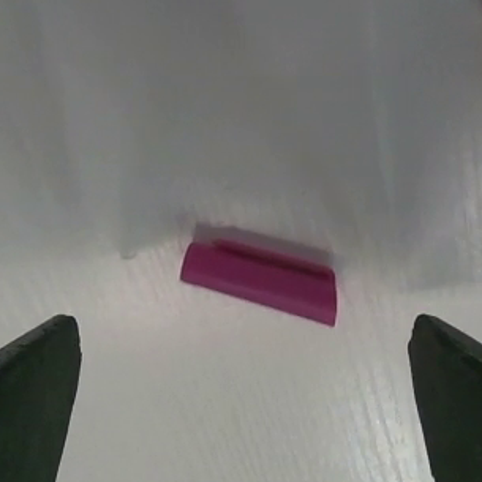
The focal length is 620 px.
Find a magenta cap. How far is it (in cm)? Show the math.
Location: (261, 278)
Endpoints: (185, 253), (337, 299)
Size in pixels = sqrt((337 - 185)^2 + (299 - 253)^2) = 159 px
Physical size ≈ 4.1 cm
Depth = focal length * physical size / size in pixels = 620 * 4.1 / 159 = 16.0 cm
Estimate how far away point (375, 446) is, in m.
0.19
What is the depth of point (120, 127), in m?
0.15
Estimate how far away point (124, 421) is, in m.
0.20
